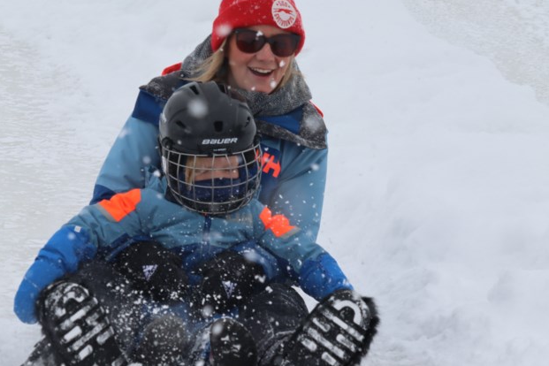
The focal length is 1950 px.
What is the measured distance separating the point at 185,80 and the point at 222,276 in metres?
1.51

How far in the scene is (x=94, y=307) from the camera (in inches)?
237

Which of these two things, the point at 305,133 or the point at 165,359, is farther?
the point at 305,133

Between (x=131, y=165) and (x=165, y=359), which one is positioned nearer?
(x=165, y=359)

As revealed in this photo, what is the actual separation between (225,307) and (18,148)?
5696mm

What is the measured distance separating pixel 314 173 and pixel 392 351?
2.73ft

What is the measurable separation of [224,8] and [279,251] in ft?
5.00

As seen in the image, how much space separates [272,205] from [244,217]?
3.10 ft

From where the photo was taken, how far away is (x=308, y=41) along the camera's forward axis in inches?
694

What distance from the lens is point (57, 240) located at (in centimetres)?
658

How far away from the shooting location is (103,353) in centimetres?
595

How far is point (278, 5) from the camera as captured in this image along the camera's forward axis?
8136 mm

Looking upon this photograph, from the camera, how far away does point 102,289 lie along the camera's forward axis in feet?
21.9

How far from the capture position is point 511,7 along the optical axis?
2106 cm

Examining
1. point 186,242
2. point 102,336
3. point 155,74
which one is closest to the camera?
point 102,336

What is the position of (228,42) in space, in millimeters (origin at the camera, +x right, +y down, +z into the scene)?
(-195, -594, 8252)

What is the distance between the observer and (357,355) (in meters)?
6.38

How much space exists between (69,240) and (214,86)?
2.89 feet

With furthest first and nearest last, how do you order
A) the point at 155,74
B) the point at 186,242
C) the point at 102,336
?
the point at 155,74, the point at 186,242, the point at 102,336

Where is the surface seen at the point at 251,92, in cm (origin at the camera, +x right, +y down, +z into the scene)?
(-10, -38, 809)

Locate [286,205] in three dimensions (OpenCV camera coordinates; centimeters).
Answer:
(5, 9, 808)

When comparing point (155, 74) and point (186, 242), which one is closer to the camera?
point (186, 242)

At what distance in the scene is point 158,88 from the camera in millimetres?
8078
